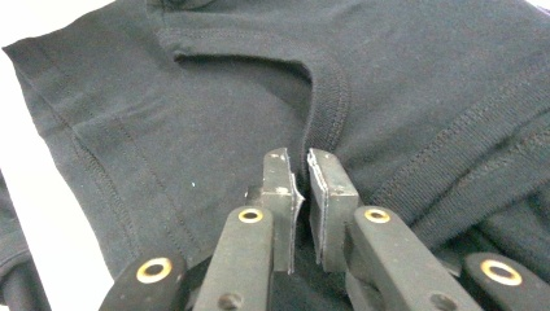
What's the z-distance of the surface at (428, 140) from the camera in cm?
About 10 cm
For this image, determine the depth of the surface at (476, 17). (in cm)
About 14 cm
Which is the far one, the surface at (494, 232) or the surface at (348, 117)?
The surface at (348, 117)
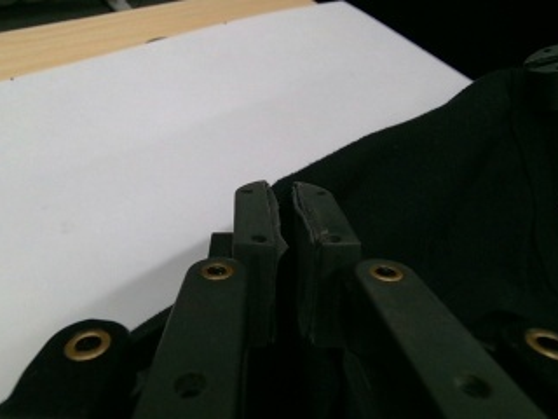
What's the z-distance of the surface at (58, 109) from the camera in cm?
About 26 cm
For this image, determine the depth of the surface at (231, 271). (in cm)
About 7 cm
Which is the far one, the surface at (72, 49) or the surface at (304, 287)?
The surface at (72, 49)
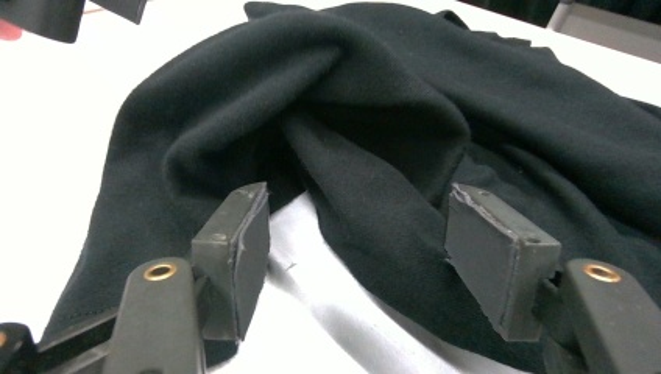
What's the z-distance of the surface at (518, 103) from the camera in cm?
About 19 cm
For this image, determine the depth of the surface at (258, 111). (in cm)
About 13 cm
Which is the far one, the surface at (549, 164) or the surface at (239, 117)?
The surface at (549, 164)
